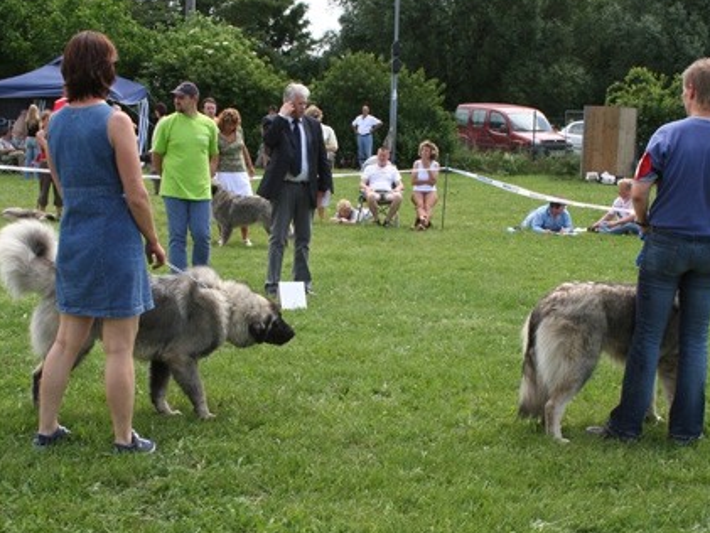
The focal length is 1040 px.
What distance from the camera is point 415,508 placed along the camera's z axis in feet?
14.6

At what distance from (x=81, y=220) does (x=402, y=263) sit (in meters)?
7.47

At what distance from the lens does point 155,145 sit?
850cm

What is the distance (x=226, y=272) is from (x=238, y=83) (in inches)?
683

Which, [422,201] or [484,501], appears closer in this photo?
[484,501]

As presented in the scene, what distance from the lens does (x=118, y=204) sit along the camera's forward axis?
4.70 metres

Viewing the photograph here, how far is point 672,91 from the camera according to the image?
99.2 feet

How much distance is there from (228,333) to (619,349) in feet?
7.22

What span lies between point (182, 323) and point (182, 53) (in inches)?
904

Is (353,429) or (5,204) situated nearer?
(353,429)

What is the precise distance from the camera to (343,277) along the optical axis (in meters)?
10.7

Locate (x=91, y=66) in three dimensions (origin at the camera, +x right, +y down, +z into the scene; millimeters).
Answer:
(-1168, -888, 4585)

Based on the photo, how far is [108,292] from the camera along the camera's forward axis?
15.4 feet

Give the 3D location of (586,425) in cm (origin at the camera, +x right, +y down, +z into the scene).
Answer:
(129, 89, 583)

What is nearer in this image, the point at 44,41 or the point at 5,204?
the point at 5,204

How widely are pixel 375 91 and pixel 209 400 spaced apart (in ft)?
82.8

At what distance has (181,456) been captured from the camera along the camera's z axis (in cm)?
503

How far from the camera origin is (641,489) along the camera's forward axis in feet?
15.7

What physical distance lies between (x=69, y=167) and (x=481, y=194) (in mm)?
17442

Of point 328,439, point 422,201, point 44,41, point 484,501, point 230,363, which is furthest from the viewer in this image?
point 44,41

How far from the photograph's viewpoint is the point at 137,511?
431cm

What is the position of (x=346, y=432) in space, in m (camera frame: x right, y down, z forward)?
(-0.04, 0.88, 5.49)

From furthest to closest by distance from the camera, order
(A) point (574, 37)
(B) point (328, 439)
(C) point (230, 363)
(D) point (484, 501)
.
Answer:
(A) point (574, 37) > (C) point (230, 363) > (B) point (328, 439) > (D) point (484, 501)
